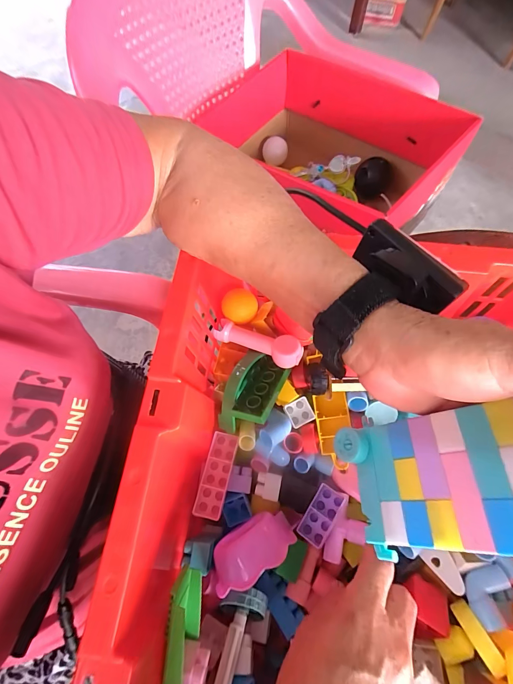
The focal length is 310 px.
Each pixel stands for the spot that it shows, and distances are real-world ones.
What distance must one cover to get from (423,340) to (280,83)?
690 mm

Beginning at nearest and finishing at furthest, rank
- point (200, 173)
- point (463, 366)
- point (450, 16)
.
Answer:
point (463, 366) → point (200, 173) → point (450, 16)

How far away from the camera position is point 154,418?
21.4 cm

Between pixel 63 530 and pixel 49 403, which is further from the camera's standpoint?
pixel 63 530

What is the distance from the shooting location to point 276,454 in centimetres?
29.7

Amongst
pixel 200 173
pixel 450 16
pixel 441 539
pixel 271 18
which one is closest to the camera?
pixel 441 539

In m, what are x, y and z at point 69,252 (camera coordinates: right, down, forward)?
(-0.137, -0.066, 0.227)

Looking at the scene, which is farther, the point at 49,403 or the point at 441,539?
the point at 49,403

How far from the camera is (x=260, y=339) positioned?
0.299 m

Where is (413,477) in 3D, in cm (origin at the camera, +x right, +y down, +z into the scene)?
(9.6, 8.3, 19.0)

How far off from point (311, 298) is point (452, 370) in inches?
3.38

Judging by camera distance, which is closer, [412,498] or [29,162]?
[29,162]

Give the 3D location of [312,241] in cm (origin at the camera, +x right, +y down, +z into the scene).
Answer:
(3.5, -6.3, 19.7)

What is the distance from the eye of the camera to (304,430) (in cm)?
30.0

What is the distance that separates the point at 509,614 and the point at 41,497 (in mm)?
368

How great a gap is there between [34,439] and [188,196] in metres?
0.195

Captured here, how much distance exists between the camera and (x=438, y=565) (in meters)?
0.257

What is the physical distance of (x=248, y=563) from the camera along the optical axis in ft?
0.817

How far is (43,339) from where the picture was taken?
22.3 centimetres

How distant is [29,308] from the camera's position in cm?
22.3

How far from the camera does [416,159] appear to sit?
60.4 cm

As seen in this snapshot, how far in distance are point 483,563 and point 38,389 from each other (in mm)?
364

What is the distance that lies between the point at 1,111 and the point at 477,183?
1.456m
